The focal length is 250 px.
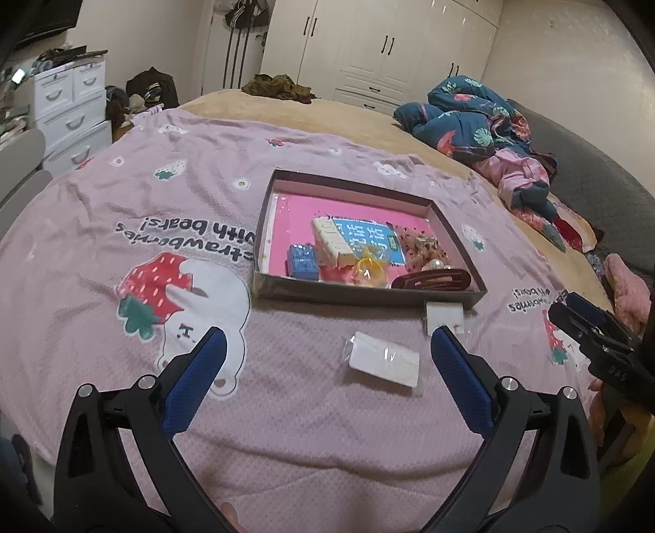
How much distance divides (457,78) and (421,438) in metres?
1.670

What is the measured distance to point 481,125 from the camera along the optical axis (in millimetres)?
920

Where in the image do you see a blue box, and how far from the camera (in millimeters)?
[303, 263], 272 millimeters

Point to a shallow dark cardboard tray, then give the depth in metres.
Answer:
(369,296), 0.263 metres

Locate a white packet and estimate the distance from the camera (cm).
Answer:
(385,359), 21.1 cm

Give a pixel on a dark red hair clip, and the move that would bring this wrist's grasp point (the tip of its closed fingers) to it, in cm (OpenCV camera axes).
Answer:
(432, 281), offset (13.4, -0.9, 16.9)

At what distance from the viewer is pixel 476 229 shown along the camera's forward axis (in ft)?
1.545

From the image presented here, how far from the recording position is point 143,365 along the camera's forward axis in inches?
6.32

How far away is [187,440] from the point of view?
13.2cm

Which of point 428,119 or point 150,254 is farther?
point 428,119

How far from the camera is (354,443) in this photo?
162 mm

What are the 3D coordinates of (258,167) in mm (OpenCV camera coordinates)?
(-128, -177, 439)

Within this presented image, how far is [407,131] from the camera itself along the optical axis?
1.277m

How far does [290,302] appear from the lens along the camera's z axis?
10.18 inches

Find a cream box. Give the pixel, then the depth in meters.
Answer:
(330, 242), 0.286 meters

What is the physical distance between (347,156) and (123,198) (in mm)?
486

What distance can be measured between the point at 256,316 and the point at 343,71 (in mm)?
2663

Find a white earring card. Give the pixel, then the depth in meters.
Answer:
(445, 317), 0.277 meters

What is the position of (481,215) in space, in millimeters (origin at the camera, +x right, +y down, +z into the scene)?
(388, -114, 542)

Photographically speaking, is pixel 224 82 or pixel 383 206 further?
pixel 224 82

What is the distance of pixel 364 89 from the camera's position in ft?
7.083

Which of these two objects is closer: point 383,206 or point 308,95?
point 383,206

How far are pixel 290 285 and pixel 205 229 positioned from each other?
0.148 meters
